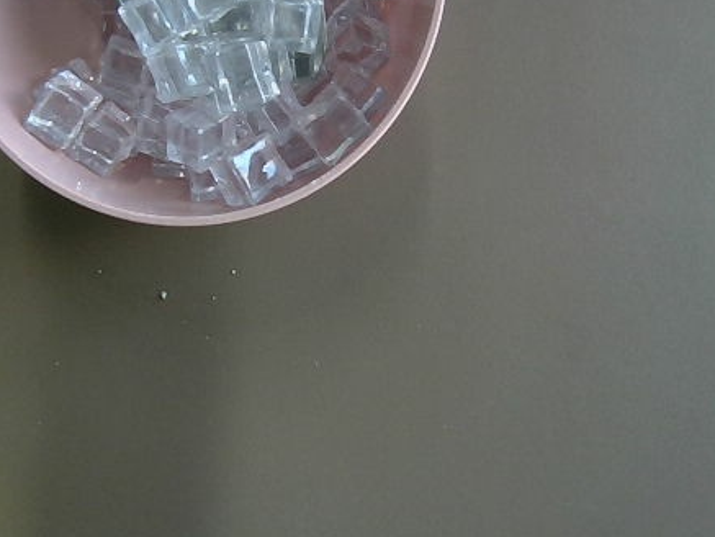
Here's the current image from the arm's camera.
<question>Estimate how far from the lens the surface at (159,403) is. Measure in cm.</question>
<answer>The surface at (159,403) sits about 37.9 centimetres away.</answer>
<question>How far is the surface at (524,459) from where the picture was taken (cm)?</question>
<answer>Depth: 38.2 centimetres.</answer>
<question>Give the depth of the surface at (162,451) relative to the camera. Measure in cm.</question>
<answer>37.9 centimetres, roughly.</answer>
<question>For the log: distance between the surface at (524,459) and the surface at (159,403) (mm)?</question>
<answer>About 183 millimetres, straight-line.</answer>
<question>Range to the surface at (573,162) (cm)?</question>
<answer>38.0 centimetres from the camera.</answer>
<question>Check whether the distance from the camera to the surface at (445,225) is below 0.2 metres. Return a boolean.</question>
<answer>False</answer>
